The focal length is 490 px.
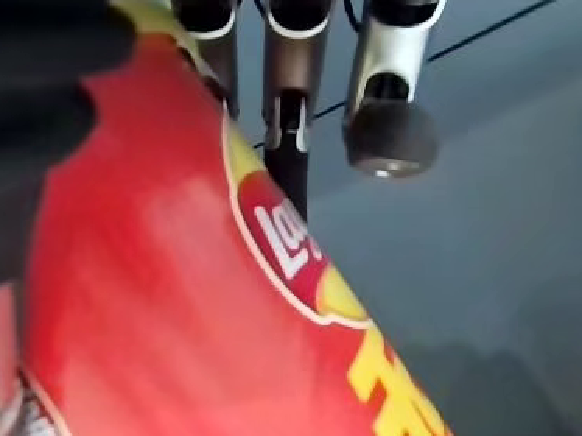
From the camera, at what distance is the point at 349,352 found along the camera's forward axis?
0.304 ft

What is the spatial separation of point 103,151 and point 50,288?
2.4cm

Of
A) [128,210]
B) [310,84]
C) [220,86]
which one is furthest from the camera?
[310,84]

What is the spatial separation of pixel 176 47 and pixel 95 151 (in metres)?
0.028

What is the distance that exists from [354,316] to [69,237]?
0.055 meters

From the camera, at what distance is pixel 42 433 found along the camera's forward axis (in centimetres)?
7.9

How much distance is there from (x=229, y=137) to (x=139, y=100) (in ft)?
0.058

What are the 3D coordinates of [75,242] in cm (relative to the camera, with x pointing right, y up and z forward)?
(-3.5, -0.4, 7.6)

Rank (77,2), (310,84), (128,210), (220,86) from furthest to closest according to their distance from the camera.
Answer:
(310,84)
(220,86)
(128,210)
(77,2)

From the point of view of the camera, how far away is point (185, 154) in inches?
3.25

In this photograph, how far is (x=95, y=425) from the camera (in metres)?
0.077

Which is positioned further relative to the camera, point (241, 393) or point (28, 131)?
point (241, 393)

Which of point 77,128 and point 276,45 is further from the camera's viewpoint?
point 276,45

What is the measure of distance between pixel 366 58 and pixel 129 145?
0.219 ft

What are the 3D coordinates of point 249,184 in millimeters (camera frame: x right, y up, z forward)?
(-8, 6, 89)

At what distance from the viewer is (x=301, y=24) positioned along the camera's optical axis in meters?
0.125

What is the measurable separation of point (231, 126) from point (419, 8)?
0.051 metres

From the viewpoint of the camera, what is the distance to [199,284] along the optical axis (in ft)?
0.264

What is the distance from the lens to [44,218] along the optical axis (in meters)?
0.075

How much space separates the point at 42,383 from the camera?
0.253 feet

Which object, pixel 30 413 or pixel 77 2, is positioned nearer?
pixel 77 2

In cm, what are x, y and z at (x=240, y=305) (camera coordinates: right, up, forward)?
(-0.9, -1.5, 8.3)

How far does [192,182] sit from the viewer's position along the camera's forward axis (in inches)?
3.22
